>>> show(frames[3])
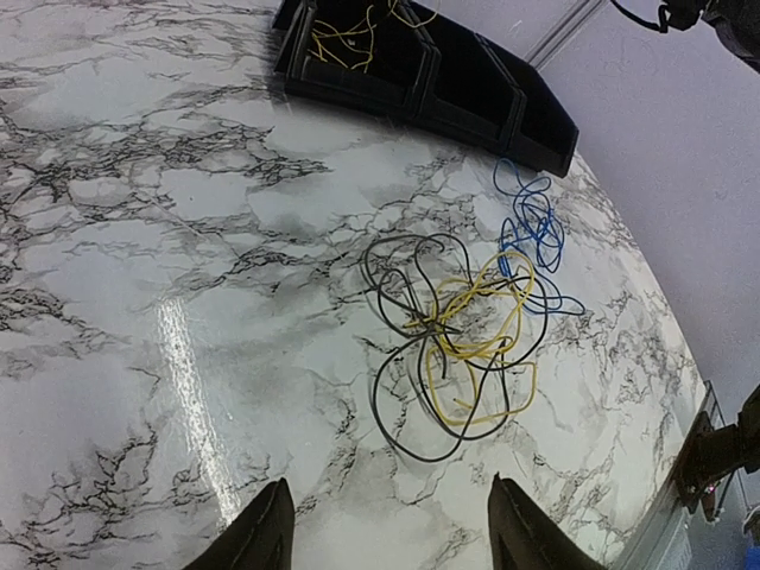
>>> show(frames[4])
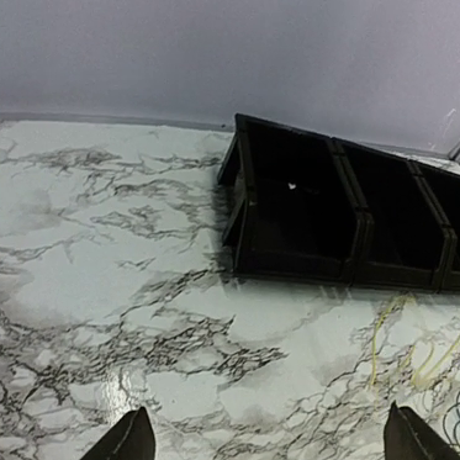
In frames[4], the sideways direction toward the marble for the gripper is left.
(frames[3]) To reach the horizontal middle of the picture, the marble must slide right.
